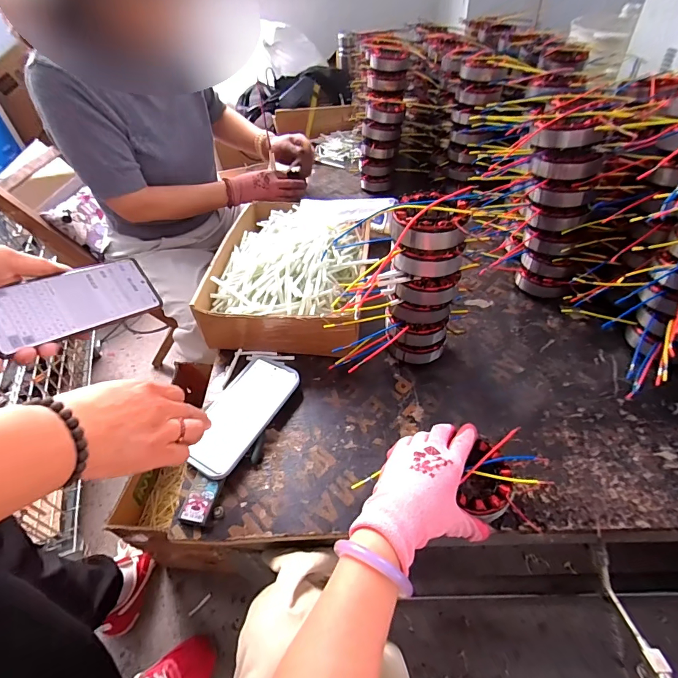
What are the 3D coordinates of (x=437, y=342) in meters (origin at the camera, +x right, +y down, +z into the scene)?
(0.137, 0.004, 0.544)

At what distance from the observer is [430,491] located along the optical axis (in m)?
0.353

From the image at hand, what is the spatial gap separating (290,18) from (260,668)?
2221 millimetres

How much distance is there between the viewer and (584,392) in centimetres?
52.8

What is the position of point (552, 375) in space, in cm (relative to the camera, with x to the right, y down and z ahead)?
(29.7, 5.0, 55.0)

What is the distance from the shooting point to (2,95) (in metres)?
1.602

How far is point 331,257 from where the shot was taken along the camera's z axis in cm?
60.6

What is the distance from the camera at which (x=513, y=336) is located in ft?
1.976

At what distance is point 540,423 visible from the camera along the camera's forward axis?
1.635ft

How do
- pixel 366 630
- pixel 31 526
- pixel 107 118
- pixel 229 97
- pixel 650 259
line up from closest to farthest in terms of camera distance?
pixel 366 630, pixel 650 259, pixel 107 118, pixel 31 526, pixel 229 97

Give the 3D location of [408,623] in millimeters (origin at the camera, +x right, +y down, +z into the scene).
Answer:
(141, 578, 812)

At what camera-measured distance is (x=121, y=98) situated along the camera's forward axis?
2.267 ft

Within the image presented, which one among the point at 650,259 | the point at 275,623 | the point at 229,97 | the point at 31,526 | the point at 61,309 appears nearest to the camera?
the point at 275,623

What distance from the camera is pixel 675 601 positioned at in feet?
2.619

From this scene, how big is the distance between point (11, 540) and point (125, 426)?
1.365 ft

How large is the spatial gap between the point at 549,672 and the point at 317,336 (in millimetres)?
790

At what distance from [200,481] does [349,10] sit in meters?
1.992

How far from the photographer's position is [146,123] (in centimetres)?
73.9

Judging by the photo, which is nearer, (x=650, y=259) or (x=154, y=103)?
(x=650, y=259)

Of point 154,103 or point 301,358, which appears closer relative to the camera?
point 301,358

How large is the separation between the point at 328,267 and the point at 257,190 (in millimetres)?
390

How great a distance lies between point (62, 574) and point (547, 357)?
83.9 cm

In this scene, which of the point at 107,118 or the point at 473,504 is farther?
the point at 107,118
